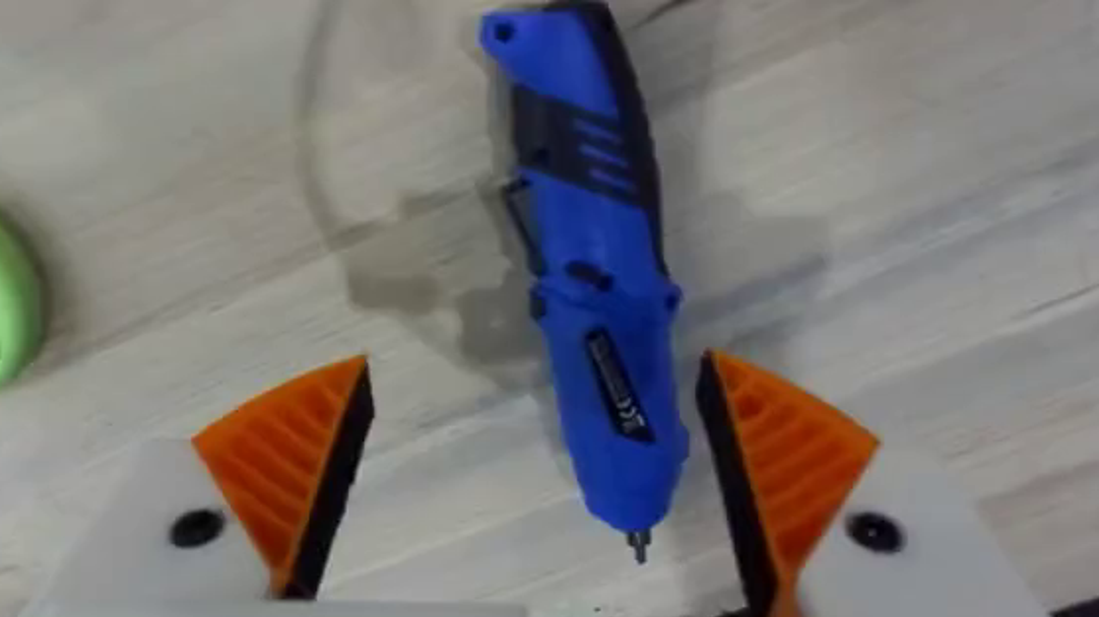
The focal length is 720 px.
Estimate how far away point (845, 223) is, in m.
0.286
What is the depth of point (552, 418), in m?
0.315
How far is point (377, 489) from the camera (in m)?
0.326
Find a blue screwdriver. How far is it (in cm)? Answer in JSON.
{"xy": [589, 296], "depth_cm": 25.2}
